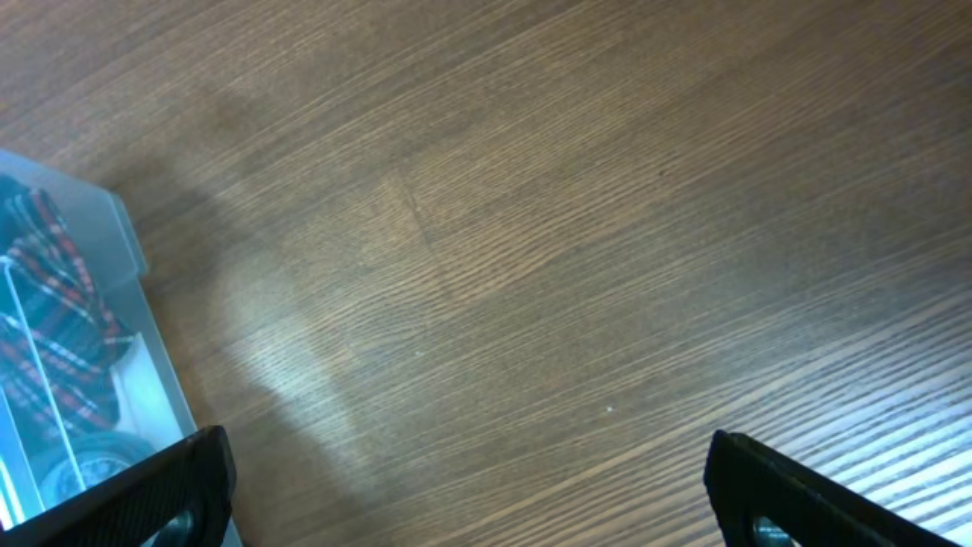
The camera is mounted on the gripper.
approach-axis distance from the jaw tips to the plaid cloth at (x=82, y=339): 16.4 centimetres
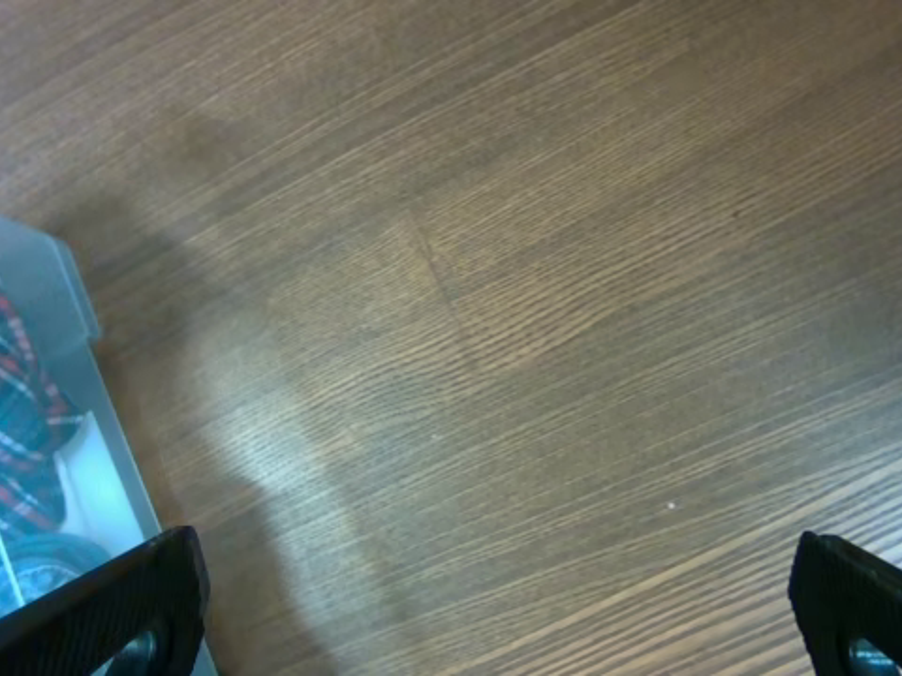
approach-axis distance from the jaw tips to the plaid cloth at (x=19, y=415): 16.5 centimetres
